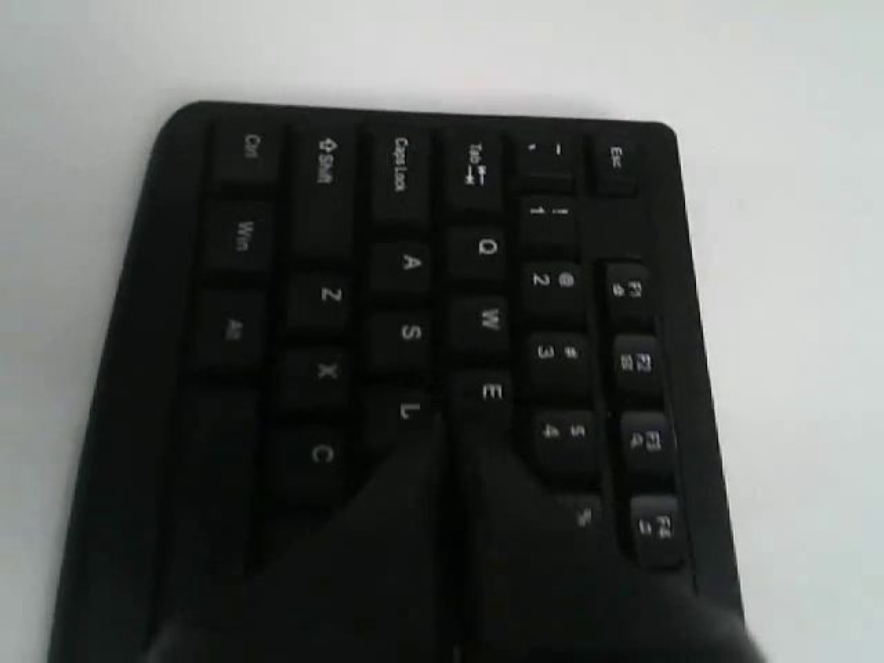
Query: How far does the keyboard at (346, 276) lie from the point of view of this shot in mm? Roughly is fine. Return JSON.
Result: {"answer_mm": 162}
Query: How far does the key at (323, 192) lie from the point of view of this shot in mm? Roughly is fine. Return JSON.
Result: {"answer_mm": 168}
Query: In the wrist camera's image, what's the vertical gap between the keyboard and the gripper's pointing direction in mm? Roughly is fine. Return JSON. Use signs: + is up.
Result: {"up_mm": 23}
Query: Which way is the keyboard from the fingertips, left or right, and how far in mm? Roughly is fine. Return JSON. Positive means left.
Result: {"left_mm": 24}
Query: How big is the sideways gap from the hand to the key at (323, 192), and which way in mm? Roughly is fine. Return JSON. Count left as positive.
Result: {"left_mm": 30}
